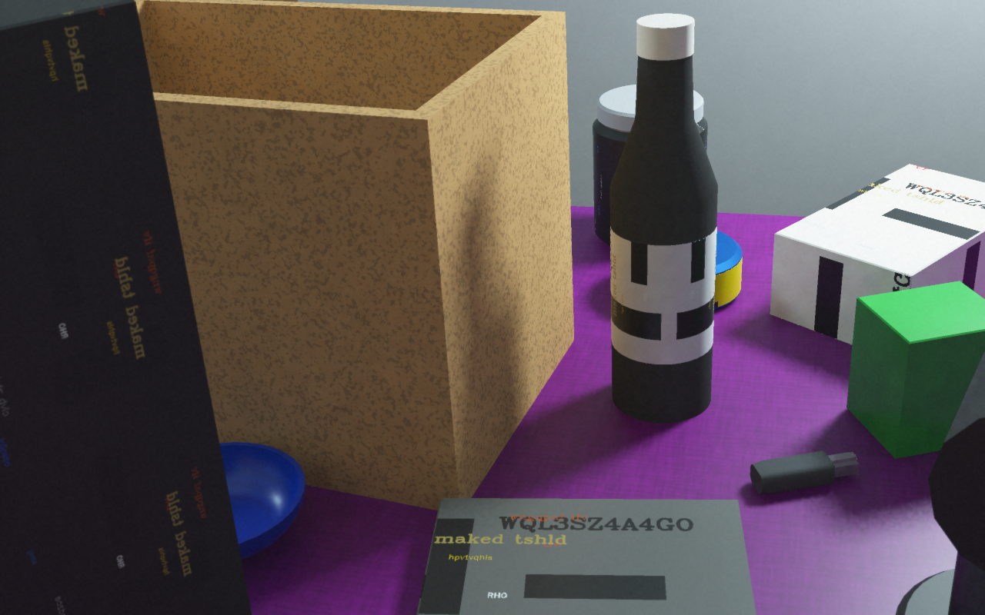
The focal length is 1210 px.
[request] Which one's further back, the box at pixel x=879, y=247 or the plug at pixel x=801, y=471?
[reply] the box
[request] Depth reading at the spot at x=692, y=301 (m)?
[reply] 0.677 m
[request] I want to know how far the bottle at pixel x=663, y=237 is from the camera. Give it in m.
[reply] 0.656 m
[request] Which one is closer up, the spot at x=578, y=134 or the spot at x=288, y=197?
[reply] the spot at x=288, y=197
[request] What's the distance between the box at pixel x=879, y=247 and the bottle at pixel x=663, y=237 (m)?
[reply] 0.187 m
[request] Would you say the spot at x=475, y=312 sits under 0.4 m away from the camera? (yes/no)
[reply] no
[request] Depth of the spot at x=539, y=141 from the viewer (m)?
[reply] 0.692 m
